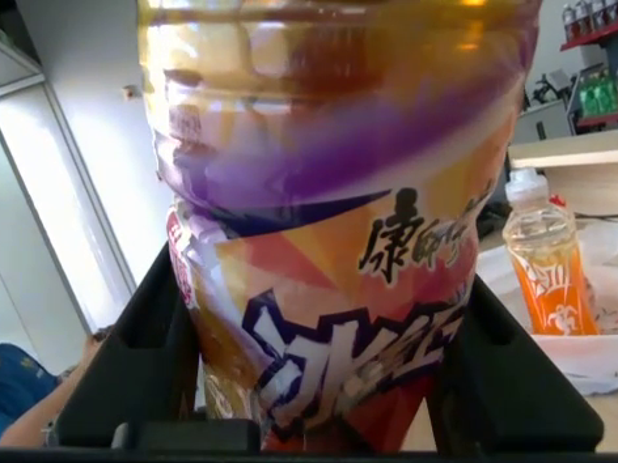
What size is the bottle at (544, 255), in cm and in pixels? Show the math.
Real span ≈ 18.9 cm
Endpoints: (526, 169), (561, 334)
Span in the image = √((561 − 526)² + (334 − 169)²) = 169 px
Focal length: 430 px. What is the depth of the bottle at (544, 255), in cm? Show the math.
Depth = focal length × real span / span in the image = 430 × 18.9 / 169 = 48.1 cm
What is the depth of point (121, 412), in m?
0.067
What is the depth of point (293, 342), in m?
0.074
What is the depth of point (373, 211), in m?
0.062
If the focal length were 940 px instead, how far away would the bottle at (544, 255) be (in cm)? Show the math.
Depth = focal length × real span / span in the image = 940 × 18.9 / 169 = 105.1 cm
